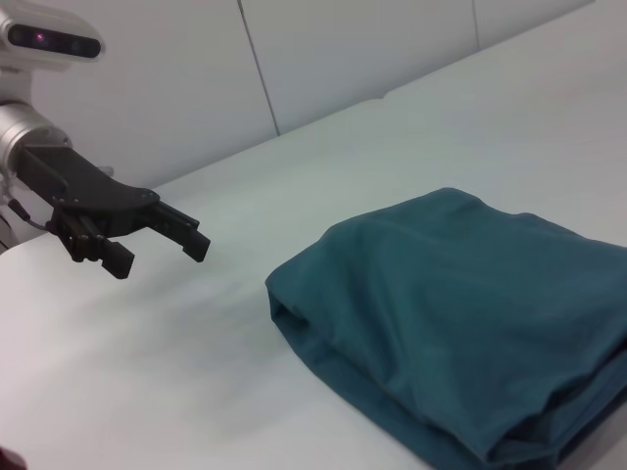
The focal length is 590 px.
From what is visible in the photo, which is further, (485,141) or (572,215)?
(485,141)

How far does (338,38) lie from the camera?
2.861ft

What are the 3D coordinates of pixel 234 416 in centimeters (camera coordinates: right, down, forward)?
(-5.8, 12.3, 40.7)

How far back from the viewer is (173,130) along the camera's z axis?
83.2cm

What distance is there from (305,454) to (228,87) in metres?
0.598

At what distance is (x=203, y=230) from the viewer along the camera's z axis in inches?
26.84

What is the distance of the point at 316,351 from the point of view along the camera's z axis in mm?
449

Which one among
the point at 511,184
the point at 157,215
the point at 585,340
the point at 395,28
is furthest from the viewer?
the point at 395,28

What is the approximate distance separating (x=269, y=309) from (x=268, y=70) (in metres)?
0.455

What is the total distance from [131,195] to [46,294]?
283mm

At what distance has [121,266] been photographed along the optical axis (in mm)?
403

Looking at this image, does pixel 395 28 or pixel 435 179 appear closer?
pixel 435 179

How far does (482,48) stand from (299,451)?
2.677 ft

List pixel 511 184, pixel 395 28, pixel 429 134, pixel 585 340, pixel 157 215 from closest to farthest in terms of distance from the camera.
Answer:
pixel 585 340 < pixel 157 215 < pixel 511 184 < pixel 429 134 < pixel 395 28

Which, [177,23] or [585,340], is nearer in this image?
[585,340]

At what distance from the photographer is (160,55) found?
0.783 m

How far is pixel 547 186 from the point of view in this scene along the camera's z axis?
0.551 meters

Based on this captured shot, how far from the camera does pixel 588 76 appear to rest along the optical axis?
30.44 inches

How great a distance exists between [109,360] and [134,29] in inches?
17.67

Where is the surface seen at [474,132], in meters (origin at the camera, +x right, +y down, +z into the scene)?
(0.186, -0.125, 0.715)

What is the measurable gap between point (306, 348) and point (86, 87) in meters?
0.505

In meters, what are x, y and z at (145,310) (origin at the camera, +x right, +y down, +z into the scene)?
(-0.164, 0.070, 0.561)

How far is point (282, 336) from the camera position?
47.3cm
